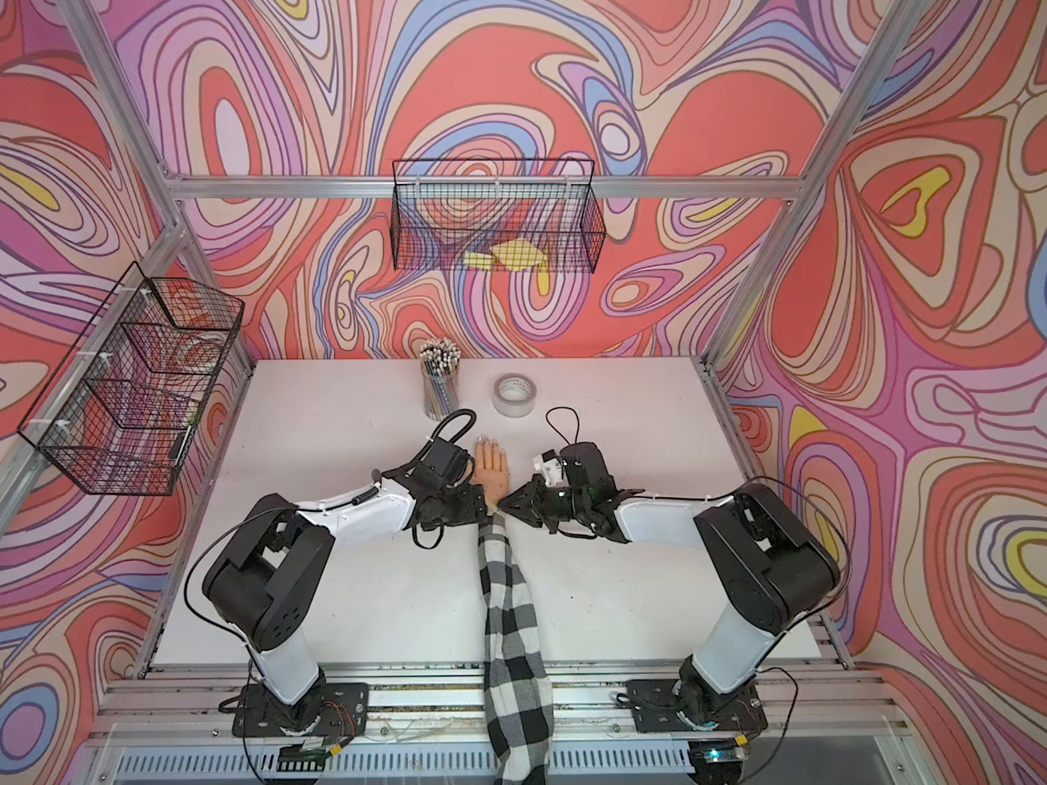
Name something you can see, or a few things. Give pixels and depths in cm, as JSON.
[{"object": "yellow sticky notes", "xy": [519, 255], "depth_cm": 93.3}, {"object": "plaid sleeved forearm", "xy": [512, 635], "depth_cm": 78.4}, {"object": "aluminium front rail frame", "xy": [155, 712], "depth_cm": 76.0}, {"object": "clear tape roll", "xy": [513, 394], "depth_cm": 115.1}]
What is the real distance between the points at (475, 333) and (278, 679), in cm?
85.1
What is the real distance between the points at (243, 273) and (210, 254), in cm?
7.1
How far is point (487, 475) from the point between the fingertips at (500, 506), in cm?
9.1
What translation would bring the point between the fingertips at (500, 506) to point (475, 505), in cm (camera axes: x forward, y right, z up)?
-7.6, -4.9, 1.6
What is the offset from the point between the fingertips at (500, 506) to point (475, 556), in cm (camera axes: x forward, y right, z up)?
-2.8, -4.9, -8.7
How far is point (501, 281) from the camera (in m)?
1.107
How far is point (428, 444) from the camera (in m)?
0.758
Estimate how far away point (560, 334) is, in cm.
121.7
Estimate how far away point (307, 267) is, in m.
1.068
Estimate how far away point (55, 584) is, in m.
0.683
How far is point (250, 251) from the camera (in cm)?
103.0
